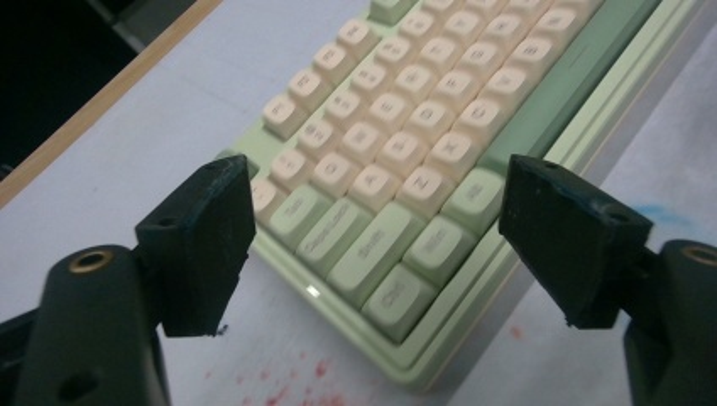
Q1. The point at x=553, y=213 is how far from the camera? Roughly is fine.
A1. It's about 0.09 meters away.

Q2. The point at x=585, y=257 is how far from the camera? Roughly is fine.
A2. It's about 0.08 meters away.

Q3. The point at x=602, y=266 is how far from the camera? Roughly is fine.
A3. It's about 0.08 meters away.

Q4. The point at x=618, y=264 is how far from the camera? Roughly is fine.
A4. It's about 0.08 meters away.

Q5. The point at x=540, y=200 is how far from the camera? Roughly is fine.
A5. It's about 0.10 meters away.

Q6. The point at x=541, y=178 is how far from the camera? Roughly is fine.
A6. It's about 0.09 meters away.

